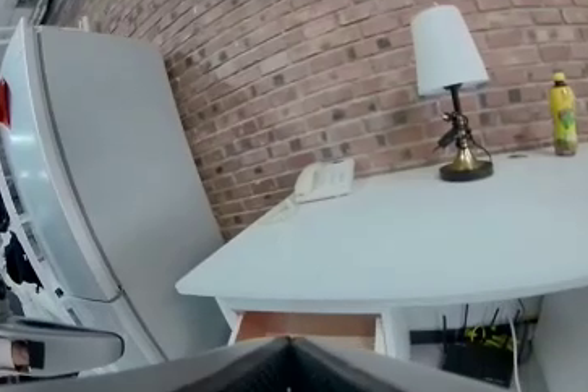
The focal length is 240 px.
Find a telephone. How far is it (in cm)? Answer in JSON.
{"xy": [329, 178], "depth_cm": 71.0}
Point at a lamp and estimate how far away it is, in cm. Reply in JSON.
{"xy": [447, 59], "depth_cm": 39.4}
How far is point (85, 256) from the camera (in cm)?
52.7
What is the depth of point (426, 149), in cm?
70.8
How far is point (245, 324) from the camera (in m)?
0.490
